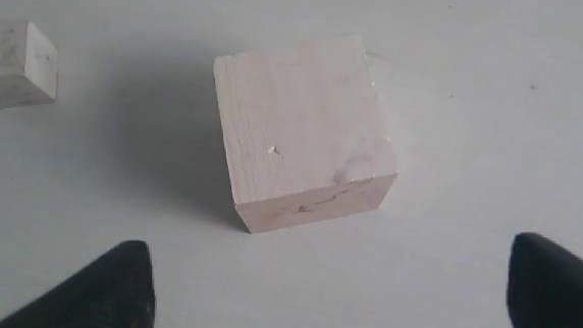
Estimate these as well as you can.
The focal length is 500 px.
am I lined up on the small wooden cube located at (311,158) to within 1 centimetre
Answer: no
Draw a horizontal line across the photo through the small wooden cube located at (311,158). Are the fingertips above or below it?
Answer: below
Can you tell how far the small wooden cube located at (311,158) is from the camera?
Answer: approximately 24 centimetres
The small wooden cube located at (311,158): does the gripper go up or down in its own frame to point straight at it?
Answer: down
